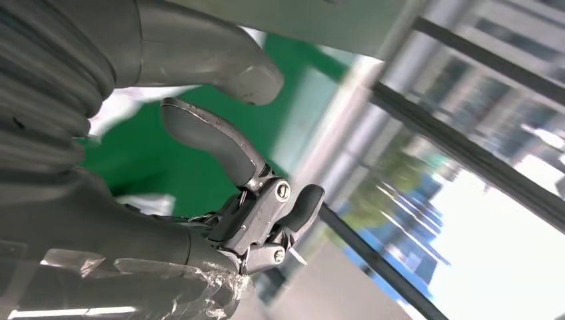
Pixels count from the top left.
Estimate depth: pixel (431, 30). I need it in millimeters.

The range from the camera to pixel (431, 30) is 1855 mm.

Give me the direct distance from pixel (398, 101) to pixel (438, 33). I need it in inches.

The straight-line distance between pixel (398, 101) and pixel (438, 33) is 18.7 in.

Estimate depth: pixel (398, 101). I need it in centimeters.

The estimated depth of pixel (398, 101) from the camera is 199.3 cm.

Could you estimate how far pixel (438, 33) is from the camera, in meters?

Looking through the camera, pixel (438, 33) is about 1.832 m away.

